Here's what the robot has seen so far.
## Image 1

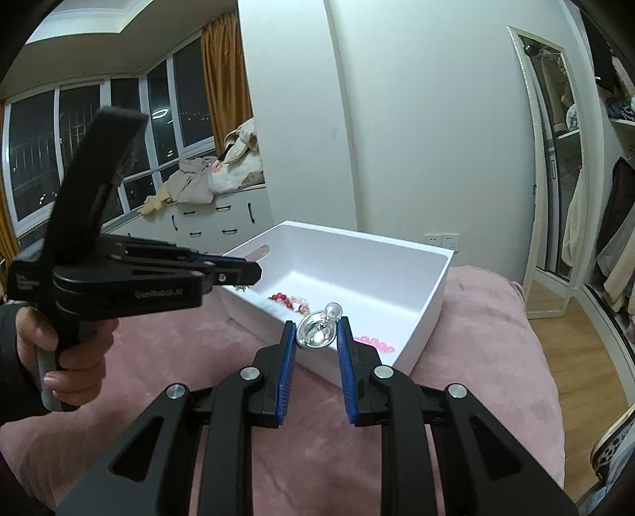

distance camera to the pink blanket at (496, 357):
204 millimetres.
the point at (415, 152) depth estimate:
889 millimetres.
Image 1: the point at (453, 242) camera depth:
1028 millimetres.
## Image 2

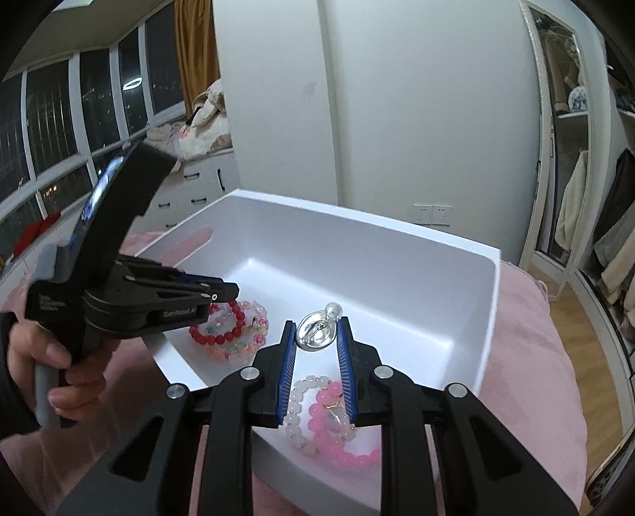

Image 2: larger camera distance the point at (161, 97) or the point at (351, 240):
The point at (161, 97).
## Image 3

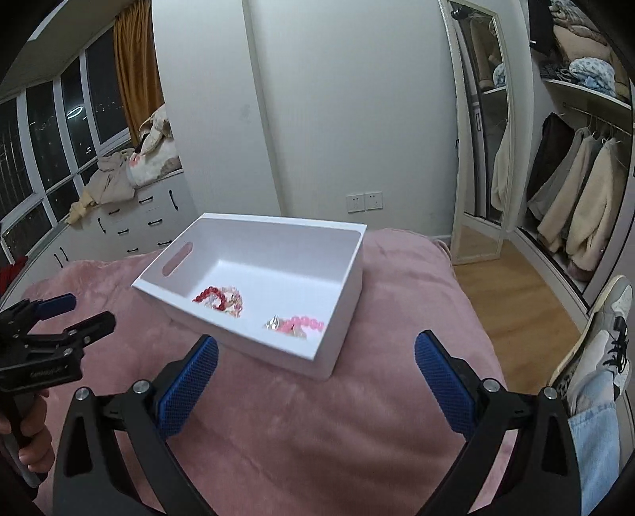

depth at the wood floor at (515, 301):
908 millimetres.
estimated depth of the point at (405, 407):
199 millimetres.
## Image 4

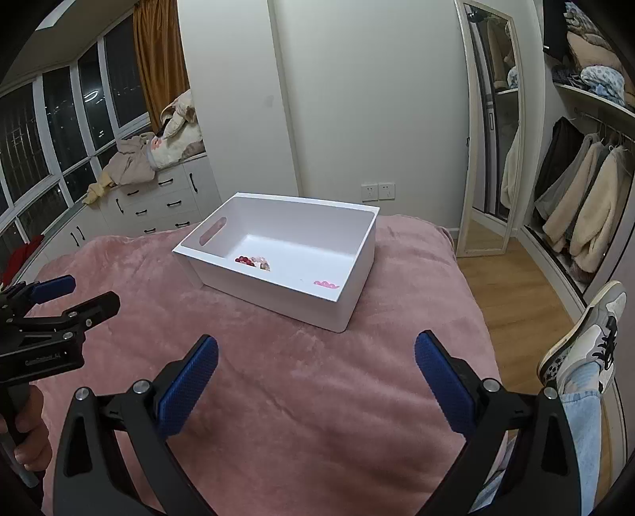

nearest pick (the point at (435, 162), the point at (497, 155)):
The point at (435, 162).
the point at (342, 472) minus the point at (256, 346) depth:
-126 millimetres.
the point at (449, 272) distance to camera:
358 millimetres.
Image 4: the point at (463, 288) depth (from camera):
333 millimetres.
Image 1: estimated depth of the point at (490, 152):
769 millimetres.
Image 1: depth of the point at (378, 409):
67 millimetres.
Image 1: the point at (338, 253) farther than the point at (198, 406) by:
298 millimetres.
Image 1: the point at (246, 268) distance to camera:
180 millimetres.
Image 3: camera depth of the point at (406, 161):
1014 millimetres.
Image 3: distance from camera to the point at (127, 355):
284 millimetres.
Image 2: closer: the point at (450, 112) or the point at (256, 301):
The point at (256, 301).
